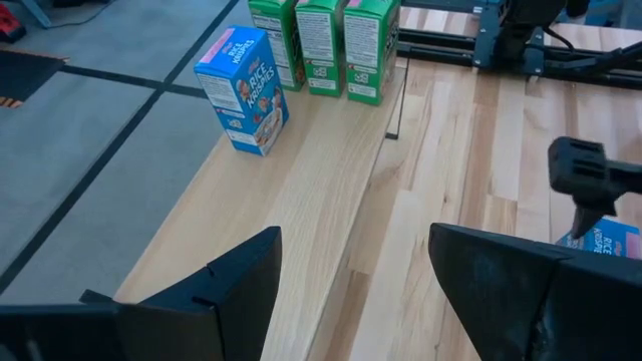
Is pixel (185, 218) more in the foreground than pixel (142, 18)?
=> Yes.
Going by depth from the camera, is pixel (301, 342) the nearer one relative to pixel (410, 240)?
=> Yes.
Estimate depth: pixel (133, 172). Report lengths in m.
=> Looks like 1.671 metres.
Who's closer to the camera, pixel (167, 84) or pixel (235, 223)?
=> It looks like pixel (235, 223) is nearer.
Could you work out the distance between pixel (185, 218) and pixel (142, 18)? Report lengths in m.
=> 2.834 metres
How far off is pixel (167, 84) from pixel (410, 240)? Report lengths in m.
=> They're about 2.049 metres apart.
